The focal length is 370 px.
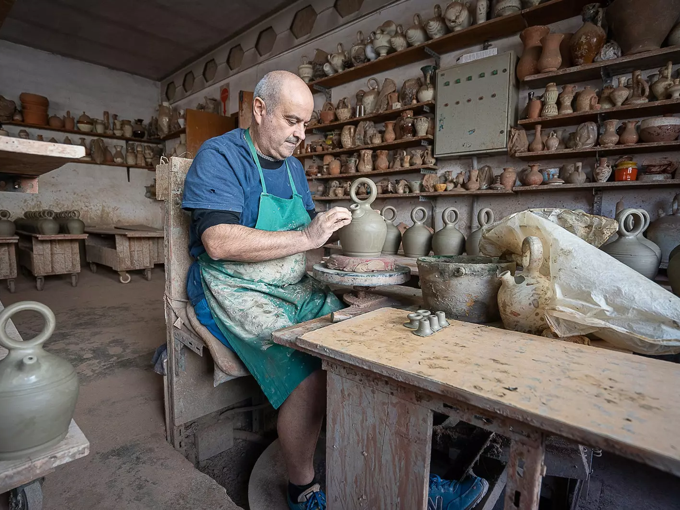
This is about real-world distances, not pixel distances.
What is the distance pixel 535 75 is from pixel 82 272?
290 inches

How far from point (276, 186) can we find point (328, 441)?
1.14 m

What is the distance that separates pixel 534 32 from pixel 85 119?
7.91m

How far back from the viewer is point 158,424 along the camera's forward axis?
2.09m

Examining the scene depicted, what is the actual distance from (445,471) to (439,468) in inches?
1.4

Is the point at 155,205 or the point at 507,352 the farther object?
the point at 155,205

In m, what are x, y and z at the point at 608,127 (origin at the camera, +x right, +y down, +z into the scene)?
(2.16, -1.03, 3.03)

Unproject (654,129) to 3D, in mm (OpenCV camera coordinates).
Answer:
(2362, -944, 2839)

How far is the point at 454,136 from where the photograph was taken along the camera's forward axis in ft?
12.4

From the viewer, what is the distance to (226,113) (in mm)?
6994

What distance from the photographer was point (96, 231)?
6.28m

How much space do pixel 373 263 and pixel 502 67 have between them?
9.64ft

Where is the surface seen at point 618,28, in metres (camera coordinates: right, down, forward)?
(2.15, -1.75, 2.92)

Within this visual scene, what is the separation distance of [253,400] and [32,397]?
5.02ft

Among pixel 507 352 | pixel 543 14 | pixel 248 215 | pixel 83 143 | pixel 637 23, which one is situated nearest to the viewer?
pixel 507 352

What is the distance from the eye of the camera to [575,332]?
1.20 m

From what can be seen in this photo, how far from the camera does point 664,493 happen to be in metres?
1.87

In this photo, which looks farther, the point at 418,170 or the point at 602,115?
the point at 418,170

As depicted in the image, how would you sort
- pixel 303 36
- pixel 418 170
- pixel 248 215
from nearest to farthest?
pixel 248 215 → pixel 418 170 → pixel 303 36

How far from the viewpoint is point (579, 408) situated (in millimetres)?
761

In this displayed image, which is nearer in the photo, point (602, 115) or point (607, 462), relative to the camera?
point (607, 462)

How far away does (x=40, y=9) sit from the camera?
5.59 metres

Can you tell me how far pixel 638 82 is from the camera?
9.47ft
